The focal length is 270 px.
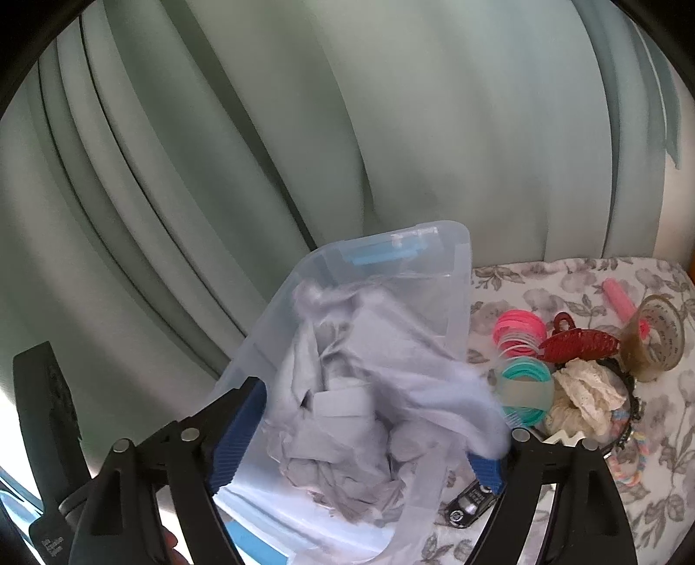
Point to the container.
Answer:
[452,244]

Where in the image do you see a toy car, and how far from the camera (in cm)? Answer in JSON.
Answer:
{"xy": [471, 504], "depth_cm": 17.4}

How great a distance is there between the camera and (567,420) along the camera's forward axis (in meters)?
0.18

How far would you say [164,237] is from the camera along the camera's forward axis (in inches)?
9.59

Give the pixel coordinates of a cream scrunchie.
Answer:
(587, 393)

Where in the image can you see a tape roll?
(656, 339)

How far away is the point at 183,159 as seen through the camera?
0.23 metres

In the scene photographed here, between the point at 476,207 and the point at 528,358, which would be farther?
the point at 476,207

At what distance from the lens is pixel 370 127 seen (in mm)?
300

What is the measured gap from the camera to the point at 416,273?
0.33m

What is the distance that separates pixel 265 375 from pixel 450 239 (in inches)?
9.67

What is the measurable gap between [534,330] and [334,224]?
0.36 metres

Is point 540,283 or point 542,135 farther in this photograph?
point 540,283

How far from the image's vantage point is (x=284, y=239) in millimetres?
428

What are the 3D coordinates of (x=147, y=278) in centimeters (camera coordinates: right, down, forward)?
(-22.7, -3.0, 23.2)

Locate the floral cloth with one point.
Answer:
(652, 491)

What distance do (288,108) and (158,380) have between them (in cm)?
40.9

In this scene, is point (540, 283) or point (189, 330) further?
point (540, 283)

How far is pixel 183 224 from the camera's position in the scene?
9.97 inches

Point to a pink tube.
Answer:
(619, 298)

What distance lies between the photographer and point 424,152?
29.3cm

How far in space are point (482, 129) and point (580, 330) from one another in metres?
0.25

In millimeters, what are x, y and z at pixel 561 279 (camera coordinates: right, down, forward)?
(314, -38, 307)
